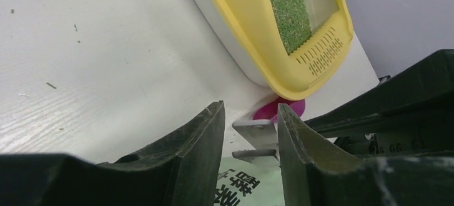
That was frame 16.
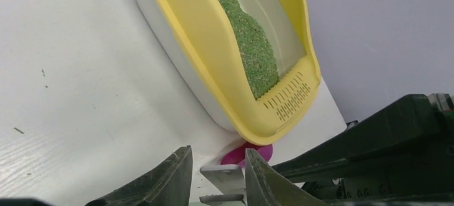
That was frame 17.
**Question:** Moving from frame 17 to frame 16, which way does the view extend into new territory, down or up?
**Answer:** down

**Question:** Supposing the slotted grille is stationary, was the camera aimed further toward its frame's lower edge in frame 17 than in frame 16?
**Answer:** no

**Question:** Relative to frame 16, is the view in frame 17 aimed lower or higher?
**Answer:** higher

